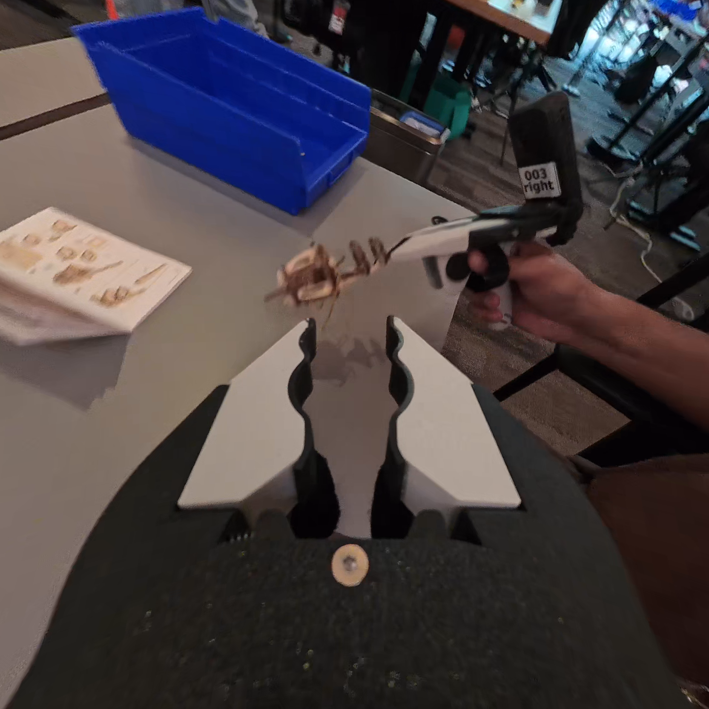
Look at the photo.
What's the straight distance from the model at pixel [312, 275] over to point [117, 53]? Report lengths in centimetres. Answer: roughly 35.9 centimetres
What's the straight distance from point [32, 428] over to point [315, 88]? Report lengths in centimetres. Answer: roughly 53.9 centimetres
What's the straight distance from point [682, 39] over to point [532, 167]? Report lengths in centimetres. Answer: roughly 463.1 centimetres
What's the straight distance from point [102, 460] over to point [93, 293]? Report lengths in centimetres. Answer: roughly 16.0 centimetres
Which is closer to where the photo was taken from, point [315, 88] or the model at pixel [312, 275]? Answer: the model at pixel [312, 275]
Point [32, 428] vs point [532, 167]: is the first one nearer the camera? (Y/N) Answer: Y
